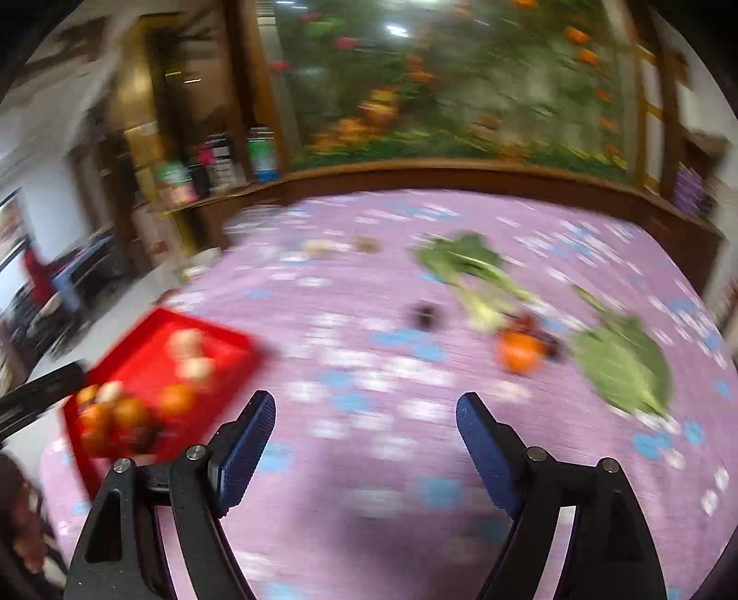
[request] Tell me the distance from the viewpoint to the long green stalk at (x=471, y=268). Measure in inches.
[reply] 12.9 inches
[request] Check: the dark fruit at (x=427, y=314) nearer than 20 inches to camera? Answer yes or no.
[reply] yes
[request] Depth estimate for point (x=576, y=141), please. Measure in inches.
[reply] 31.6 inches
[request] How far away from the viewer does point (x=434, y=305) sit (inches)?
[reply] 11.5 inches
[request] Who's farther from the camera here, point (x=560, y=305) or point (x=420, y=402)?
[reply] point (x=560, y=305)
